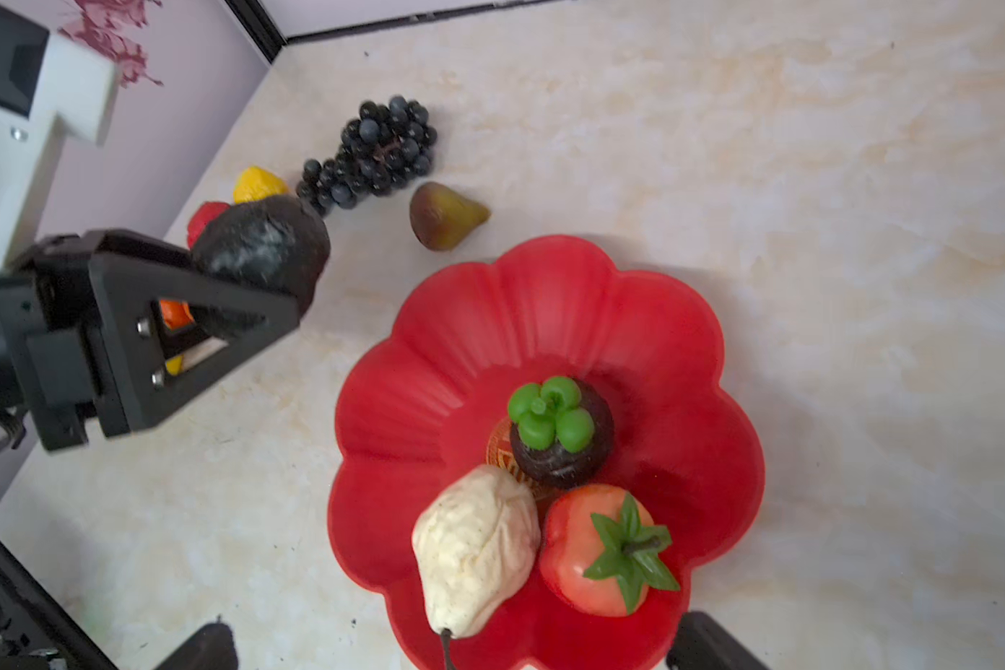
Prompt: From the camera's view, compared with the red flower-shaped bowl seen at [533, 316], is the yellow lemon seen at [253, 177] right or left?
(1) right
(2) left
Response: 2

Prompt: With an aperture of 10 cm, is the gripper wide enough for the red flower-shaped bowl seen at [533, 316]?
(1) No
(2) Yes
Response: 1

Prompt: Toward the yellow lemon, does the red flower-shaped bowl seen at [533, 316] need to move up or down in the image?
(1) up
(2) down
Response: 1

